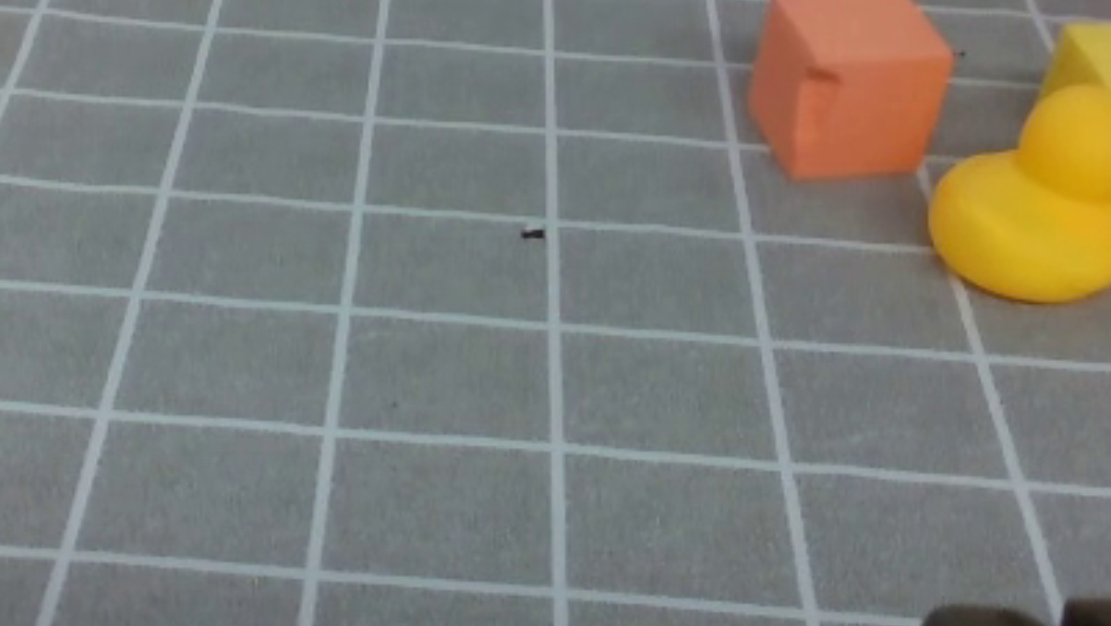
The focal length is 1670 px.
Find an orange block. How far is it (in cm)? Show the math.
Pixel: (851, 59)
Endpoints: (751, 86), (947, 77)
Size in the image = √((947 - 751)² + (86 - 77)²) = 196 px
Real size ≈ 5.2 cm
Depth = focal length · real size / size in the image = 1670 · 5.2 / 196 = 44.3 cm
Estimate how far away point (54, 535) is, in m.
0.34
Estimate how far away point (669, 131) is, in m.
0.46
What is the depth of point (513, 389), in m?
0.38
